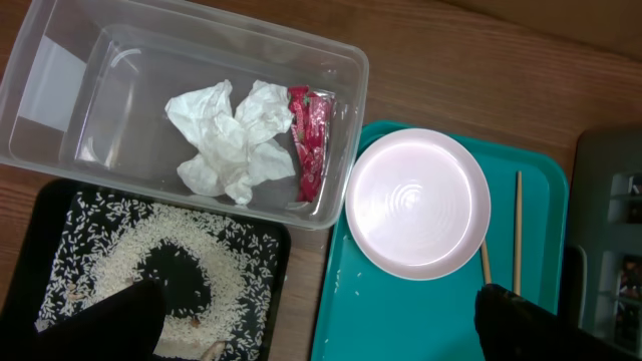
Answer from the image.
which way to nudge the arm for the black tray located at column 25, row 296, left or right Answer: left
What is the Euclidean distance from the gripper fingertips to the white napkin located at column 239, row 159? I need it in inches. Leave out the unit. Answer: 11.3
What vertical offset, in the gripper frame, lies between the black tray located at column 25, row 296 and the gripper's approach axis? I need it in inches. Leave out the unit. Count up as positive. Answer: -7.6
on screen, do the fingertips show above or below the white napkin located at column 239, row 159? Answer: below
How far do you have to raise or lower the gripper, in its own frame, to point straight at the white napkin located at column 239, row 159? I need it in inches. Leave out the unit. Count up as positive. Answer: -2.6
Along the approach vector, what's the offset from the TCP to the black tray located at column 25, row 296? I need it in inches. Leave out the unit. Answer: 7.4
